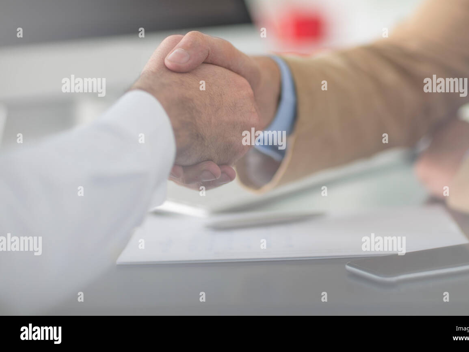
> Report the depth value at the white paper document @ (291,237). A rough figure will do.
Around 23 inches
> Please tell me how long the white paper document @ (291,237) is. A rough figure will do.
Around 11 inches
